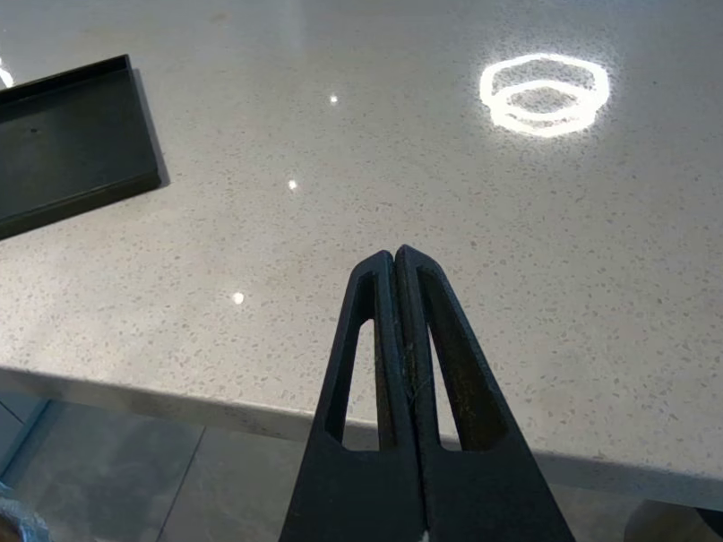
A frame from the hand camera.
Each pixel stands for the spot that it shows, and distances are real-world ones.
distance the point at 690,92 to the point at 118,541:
115.9 centimetres.
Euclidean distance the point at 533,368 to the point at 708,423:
9.3 centimetres.
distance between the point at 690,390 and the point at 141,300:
35.1 centimetres.
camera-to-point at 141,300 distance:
40.1 centimetres.
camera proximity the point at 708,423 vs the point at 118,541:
The point at 708,423.
